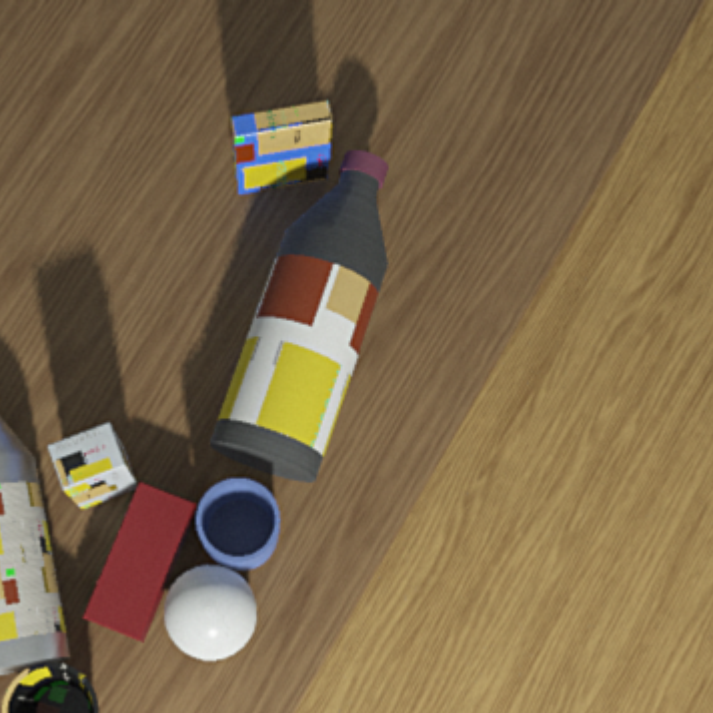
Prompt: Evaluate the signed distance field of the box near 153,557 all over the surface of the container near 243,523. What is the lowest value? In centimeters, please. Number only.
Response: 0.7

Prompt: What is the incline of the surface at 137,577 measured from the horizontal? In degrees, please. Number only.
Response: 0

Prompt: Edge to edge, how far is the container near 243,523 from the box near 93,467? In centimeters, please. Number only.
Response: 4.7

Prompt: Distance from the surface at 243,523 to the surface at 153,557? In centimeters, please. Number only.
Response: 6.6

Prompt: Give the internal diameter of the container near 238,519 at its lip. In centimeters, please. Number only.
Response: 4.4

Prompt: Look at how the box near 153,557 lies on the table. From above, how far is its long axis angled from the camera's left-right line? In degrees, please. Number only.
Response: 69

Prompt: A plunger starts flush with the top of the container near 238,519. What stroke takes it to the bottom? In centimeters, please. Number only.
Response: 6.2

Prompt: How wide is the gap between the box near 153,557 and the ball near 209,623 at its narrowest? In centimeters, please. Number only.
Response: 0.5

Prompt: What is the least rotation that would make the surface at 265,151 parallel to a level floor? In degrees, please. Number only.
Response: 90

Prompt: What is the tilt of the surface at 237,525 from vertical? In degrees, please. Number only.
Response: 90

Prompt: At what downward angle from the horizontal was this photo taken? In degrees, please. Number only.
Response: 75

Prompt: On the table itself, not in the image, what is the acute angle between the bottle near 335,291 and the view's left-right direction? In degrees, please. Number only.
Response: 72

